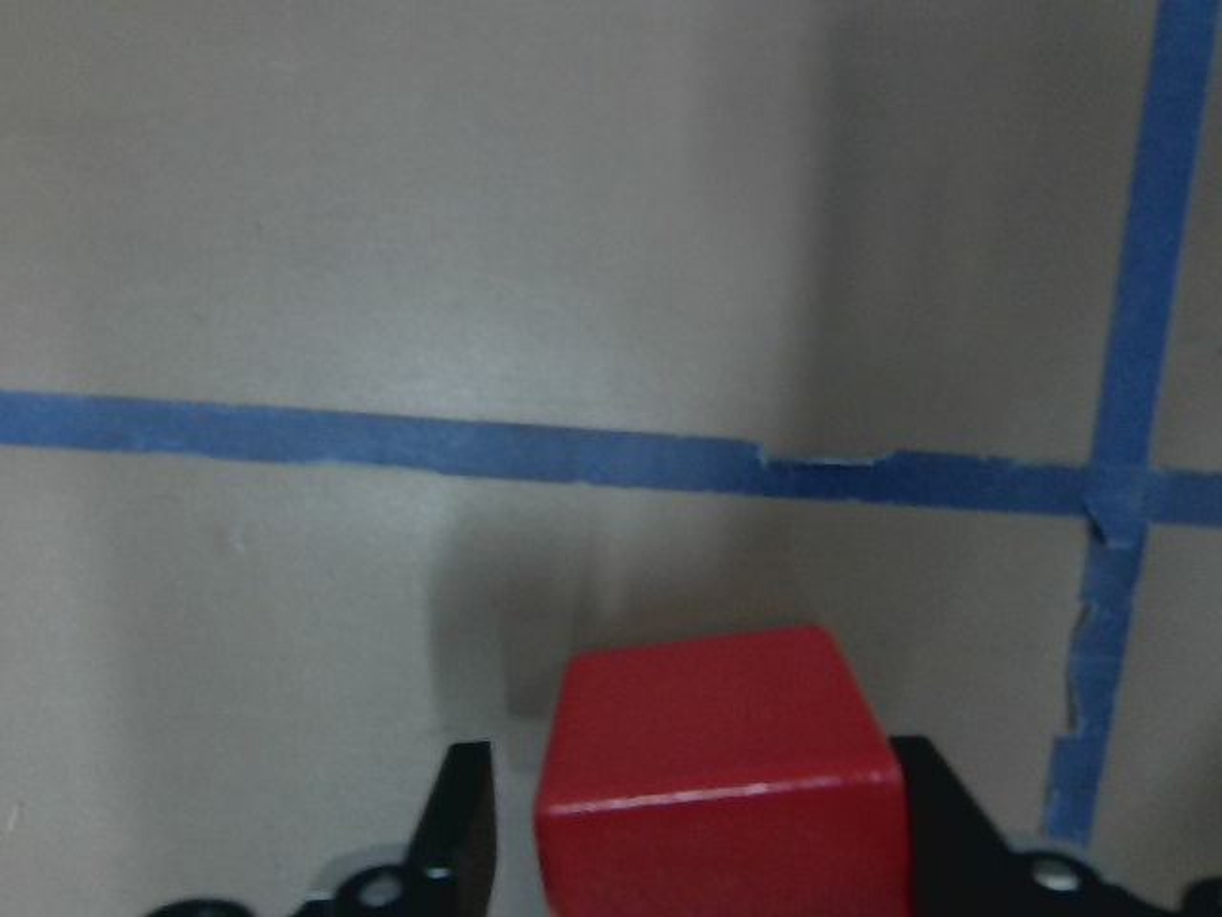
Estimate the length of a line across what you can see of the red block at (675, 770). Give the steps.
True size ≈ 4.7 cm
Edges: (543, 770), (900, 770)
Size in pixels = 900 - 543 = 357 px
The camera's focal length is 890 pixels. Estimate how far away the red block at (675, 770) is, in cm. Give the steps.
Distance = focal length * true size / size in pixels = 890 * 4.7 / 357 = 11.7 cm
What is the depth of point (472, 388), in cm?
15.4
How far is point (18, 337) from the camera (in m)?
0.154
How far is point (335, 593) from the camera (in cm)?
16.2
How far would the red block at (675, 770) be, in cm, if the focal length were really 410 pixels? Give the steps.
Distance = focal length * true size / size in pixels = 410 * 4.7 / 357 = 5.4 cm
